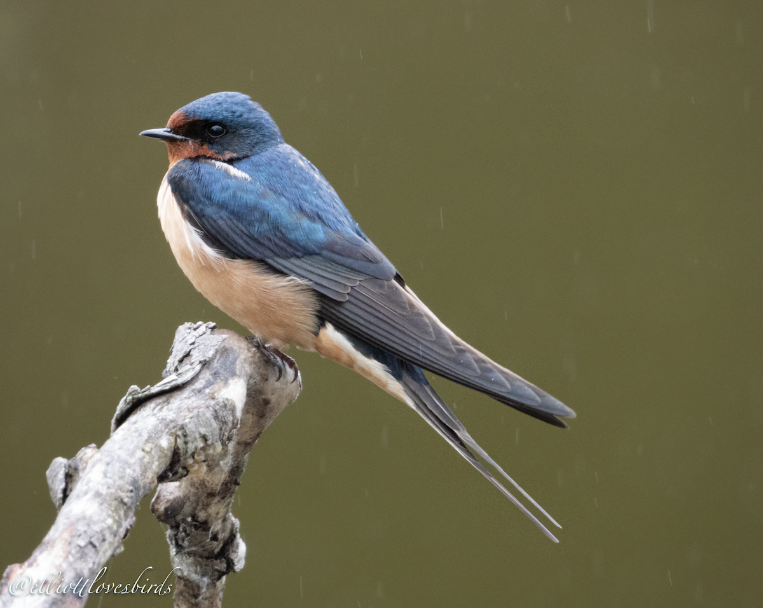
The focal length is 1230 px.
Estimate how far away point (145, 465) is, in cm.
25.6
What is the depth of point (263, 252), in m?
0.350
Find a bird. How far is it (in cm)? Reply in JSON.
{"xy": [316, 271], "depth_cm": 34.9}
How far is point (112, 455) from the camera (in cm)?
25.3
